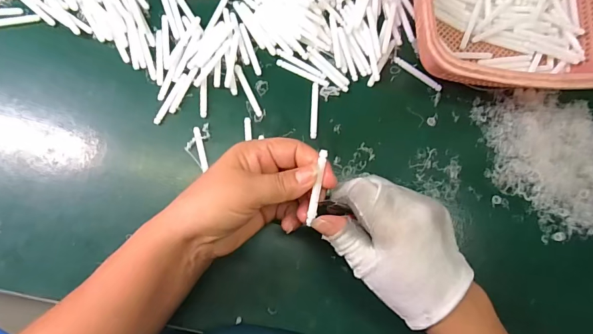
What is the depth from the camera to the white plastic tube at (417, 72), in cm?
39.5
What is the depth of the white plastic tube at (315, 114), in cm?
38.4
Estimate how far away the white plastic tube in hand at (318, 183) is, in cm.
28.2
